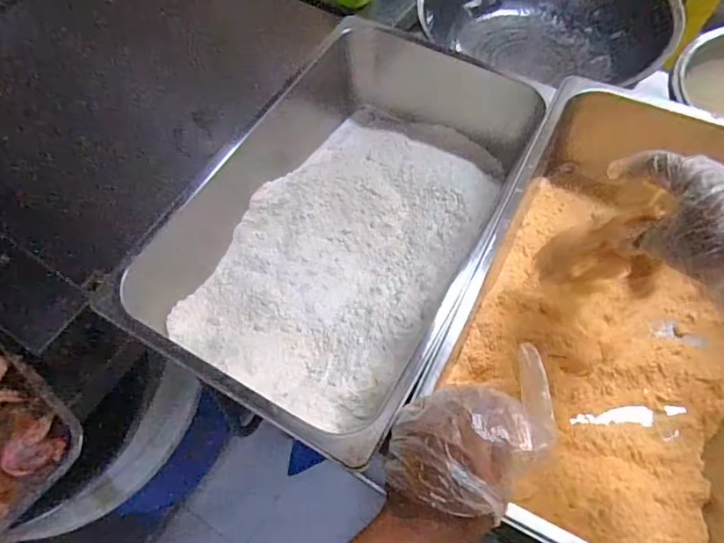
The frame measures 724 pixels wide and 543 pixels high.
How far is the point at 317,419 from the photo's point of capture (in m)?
0.519

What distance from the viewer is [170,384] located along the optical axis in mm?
819

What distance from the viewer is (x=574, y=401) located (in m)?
0.584

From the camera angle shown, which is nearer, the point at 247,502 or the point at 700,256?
the point at 700,256

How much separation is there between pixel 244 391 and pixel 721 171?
43.2 cm

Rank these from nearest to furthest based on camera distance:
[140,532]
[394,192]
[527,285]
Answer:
1. [527,285]
2. [394,192]
3. [140,532]

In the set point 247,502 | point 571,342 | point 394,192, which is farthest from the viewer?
point 247,502

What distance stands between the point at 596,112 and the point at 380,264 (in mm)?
365

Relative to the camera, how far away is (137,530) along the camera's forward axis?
113.4 centimetres

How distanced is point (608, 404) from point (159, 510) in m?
1.042

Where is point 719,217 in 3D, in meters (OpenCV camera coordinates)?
(0.247, -0.037, 0.350)

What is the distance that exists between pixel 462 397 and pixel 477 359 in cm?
14.7

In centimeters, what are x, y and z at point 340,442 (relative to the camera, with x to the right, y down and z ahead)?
(-1.9, 15.1, 43.9)

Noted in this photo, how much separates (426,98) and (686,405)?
2.700 feet

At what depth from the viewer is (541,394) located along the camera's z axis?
1.314ft

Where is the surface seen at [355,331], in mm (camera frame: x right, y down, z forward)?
(-9, 72, 597)

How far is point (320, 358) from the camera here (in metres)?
0.594

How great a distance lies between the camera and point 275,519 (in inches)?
51.08

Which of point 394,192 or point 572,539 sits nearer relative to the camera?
point 572,539

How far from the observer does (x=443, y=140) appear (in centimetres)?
75.7

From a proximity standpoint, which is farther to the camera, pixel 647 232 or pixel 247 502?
pixel 247 502

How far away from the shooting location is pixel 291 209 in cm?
67.6

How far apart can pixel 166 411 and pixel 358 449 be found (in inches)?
19.45
